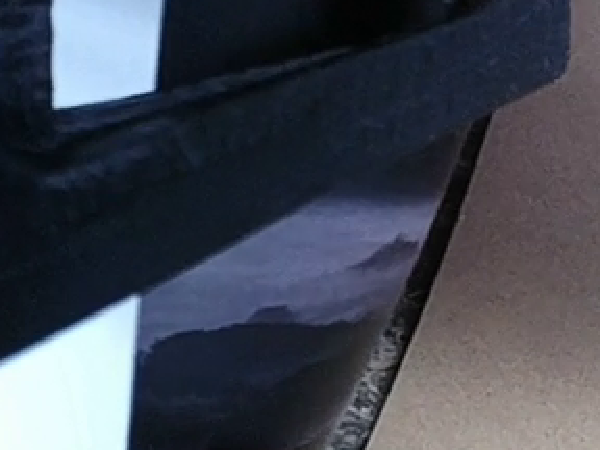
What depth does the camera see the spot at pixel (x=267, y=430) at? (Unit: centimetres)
8.5cm
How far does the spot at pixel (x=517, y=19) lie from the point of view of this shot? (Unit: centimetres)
7.0cm
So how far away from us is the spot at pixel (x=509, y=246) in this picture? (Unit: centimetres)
19.3cm
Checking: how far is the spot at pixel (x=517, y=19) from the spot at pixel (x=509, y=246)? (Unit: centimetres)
13.1cm
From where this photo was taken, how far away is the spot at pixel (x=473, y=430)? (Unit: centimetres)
19.2cm
